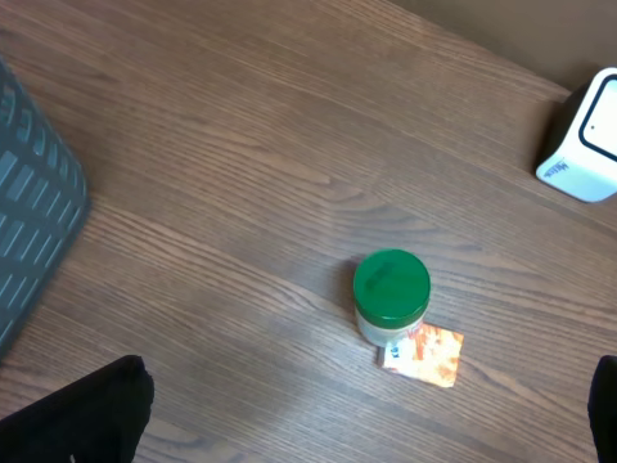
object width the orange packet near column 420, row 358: 2.7in
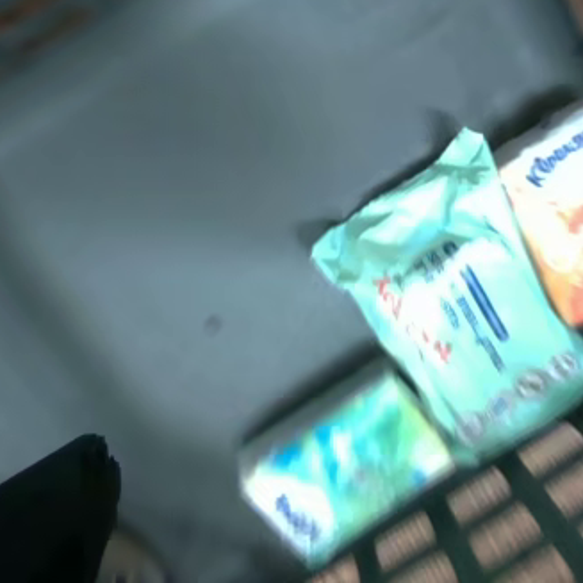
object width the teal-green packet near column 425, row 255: 2.6in
